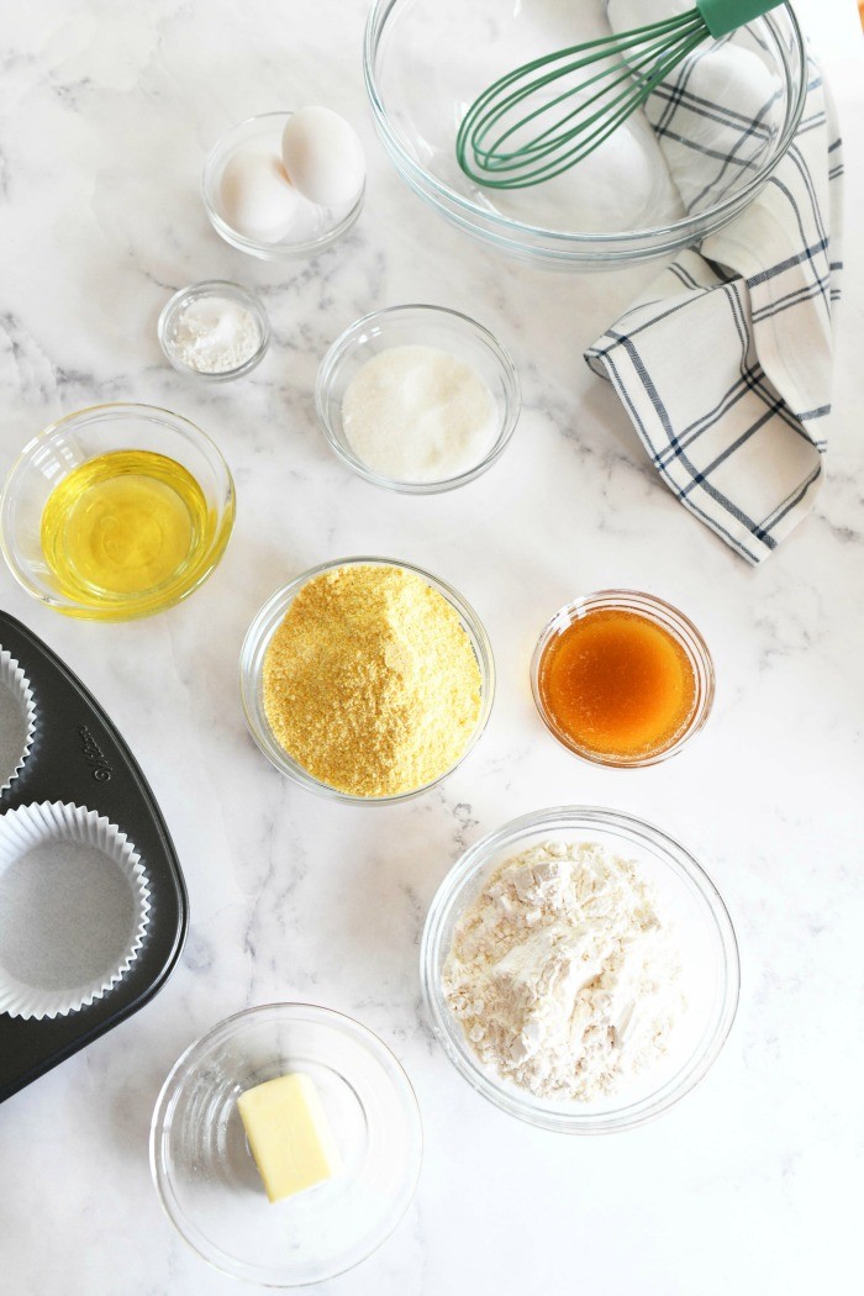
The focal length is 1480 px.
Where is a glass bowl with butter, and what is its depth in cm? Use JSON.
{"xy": [304, 1171], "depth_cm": 61.7}
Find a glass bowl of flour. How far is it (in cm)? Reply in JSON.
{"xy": [580, 969], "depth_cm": 60.3}
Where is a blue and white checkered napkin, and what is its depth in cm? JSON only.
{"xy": [737, 328], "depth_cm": 65.4}
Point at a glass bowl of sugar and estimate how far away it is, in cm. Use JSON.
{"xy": [419, 398], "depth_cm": 66.4}
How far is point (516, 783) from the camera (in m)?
0.67
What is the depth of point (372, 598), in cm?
63.0
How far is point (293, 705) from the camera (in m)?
0.64
